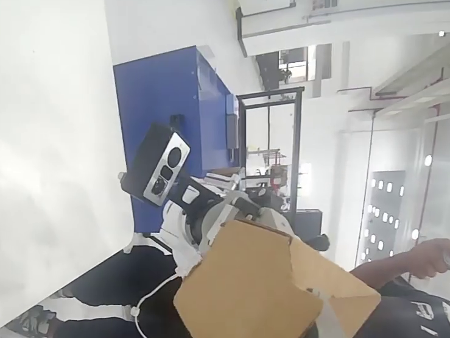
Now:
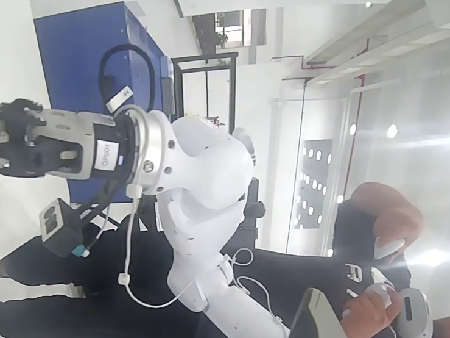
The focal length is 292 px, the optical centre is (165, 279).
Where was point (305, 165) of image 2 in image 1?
[374, 197]
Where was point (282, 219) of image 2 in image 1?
[348, 254]
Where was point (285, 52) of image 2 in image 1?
[352, 84]
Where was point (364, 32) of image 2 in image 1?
[438, 61]
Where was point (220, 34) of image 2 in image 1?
[284, 70]
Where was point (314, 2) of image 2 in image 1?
[383, 34]
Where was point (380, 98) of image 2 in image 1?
out of view
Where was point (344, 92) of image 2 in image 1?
[417, 122]
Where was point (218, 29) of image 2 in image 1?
[281, 66]
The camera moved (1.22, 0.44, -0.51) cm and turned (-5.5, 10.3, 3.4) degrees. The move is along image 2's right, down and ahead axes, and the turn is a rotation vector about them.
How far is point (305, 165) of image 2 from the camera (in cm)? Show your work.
Match in image 1: (374, 197)
Lens distortion: too large to triangulate
Estimated depth ≈ 693.0 cm
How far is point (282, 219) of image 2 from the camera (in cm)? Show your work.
Match in image 1: (348, 254)
Lens distortion: small
Corrected for the turn = (348, 254) rotated by (5.5, -10.3, -3.4) degrees = (281, 220)
Disparity in x = 281 - 282 = -1 px, too small to triangulate
Estimated depth ≈ 726.7 cm
